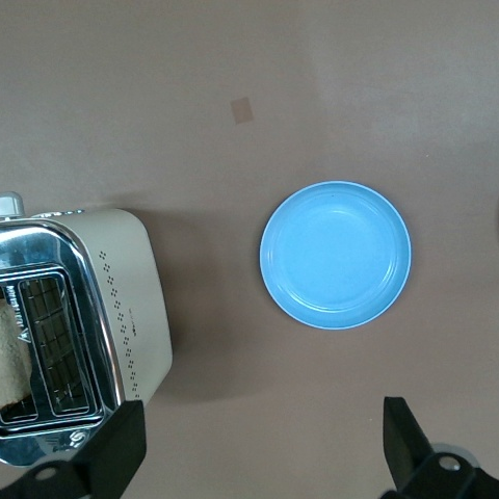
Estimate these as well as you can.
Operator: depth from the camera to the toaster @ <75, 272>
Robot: 37.1 cm
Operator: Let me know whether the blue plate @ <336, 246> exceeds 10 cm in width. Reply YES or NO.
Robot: YES
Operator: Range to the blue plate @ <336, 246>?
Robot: 54.5 cm
